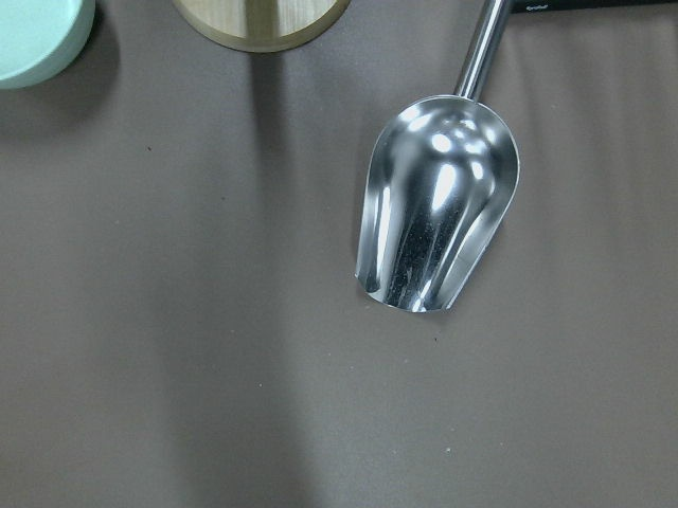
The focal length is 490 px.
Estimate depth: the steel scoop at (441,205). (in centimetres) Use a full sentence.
The steel scoop at (441,205) has a depth from the camera of 32.5 centimetres.
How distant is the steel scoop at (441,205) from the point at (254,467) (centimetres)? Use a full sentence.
Measured point to point, the point at (254,467) and the steel scoop at (441,205) are 22.5 centimetres apart.
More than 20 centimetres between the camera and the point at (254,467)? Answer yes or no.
Yes.
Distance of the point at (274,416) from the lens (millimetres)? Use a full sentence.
Along the camera's viewing axis, the point at (274,416) is 350 millimetres out.
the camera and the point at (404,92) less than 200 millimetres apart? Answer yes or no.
No.
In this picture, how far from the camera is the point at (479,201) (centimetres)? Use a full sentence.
The point at (479,201) appears at a camera distance of 32.2 centimetres.
